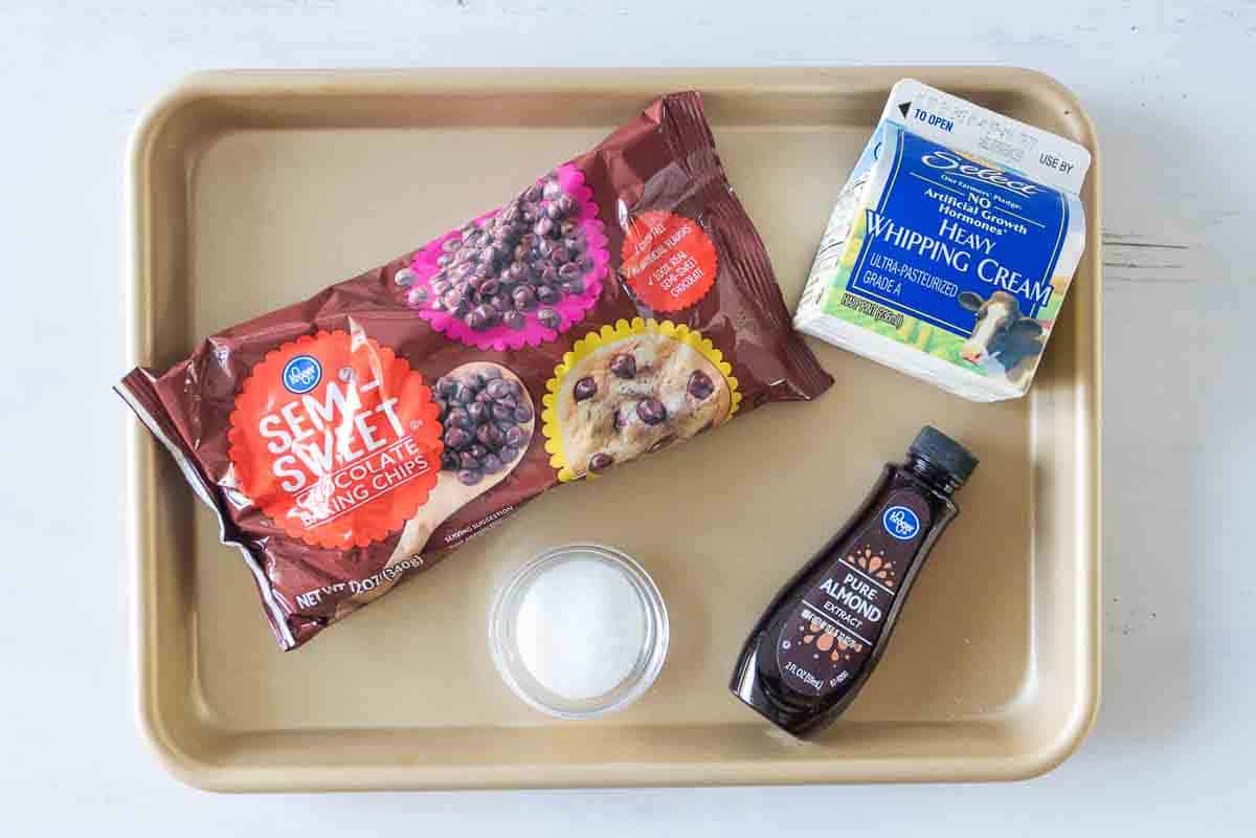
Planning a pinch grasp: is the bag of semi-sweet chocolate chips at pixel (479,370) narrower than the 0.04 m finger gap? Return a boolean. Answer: False
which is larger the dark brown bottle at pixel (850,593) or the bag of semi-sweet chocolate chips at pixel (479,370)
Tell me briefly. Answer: The bag of semi-sweet chocolate chips is physically larger.
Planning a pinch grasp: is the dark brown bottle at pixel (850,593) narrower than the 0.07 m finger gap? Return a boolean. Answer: True
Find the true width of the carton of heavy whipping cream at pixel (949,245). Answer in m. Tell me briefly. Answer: Somewhere near 0.080 m.
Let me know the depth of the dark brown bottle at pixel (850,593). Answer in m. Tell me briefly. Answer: That's 0.558 m.
